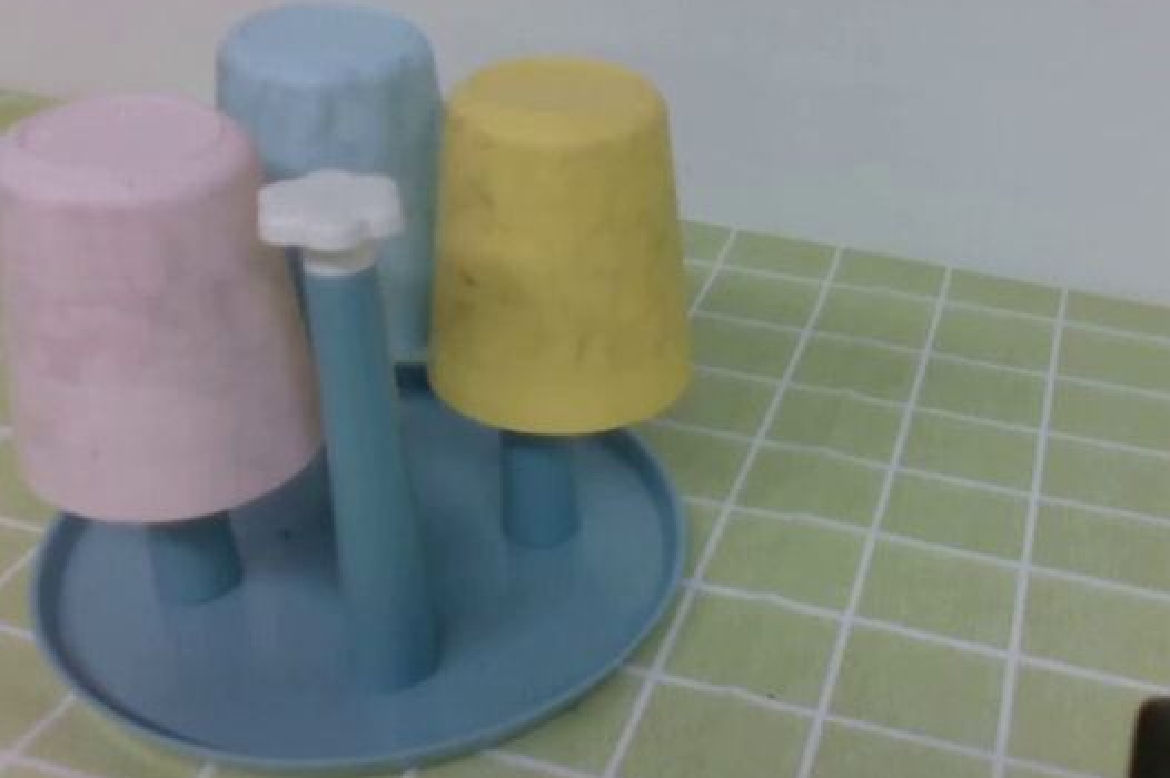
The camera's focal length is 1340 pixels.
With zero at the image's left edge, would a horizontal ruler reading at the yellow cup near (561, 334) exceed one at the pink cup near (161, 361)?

yes

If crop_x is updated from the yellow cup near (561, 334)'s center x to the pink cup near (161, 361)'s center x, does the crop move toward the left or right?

left

